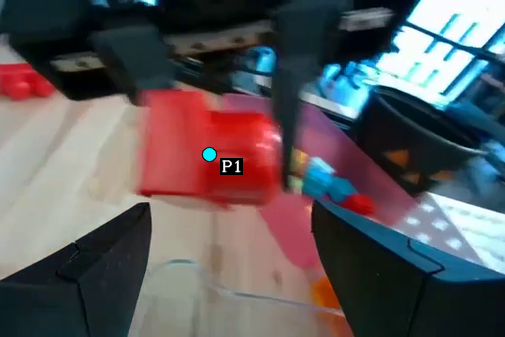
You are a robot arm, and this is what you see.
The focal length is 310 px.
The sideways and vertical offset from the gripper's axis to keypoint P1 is 1.1 cm left and 2.8 cm up.
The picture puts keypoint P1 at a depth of 8.8 cm.
